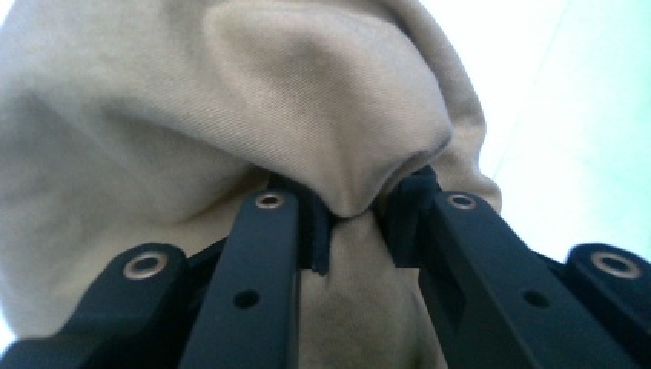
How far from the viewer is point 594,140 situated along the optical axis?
20.9cm

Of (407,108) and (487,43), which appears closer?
(407,108)

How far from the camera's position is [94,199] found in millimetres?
102

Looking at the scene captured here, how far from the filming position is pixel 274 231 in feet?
0.233

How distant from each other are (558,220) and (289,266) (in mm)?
189

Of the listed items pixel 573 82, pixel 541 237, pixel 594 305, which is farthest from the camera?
pixel 573 82

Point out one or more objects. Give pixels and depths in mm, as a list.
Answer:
- tan cloth (229, 116): 80 mm

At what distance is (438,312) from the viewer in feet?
0.258

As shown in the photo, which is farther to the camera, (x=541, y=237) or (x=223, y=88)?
(x=541, y=237)

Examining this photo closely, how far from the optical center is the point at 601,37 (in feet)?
0.777

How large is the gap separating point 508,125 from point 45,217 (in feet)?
0.757

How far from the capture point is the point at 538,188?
19.4 cm

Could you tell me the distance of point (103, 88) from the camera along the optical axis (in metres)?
0.082

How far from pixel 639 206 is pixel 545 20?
0.140 m

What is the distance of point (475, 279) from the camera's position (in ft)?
0.198

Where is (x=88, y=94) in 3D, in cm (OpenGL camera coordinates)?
(-6.0, 2.3, -8.3)

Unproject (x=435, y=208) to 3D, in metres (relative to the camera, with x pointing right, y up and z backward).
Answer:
(0.027, -0.006, -0.081)

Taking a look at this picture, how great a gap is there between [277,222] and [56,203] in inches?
2.96
